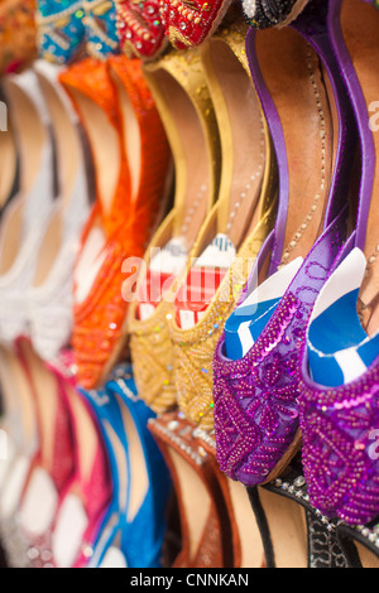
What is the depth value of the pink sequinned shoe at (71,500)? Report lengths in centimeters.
72 cm
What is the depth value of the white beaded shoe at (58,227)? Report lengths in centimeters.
73 cm
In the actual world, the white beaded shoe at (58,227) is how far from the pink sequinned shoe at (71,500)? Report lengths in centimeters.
22 cm
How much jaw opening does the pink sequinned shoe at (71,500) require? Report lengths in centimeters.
6 cm
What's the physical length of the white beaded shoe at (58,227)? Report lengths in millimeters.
231 mm
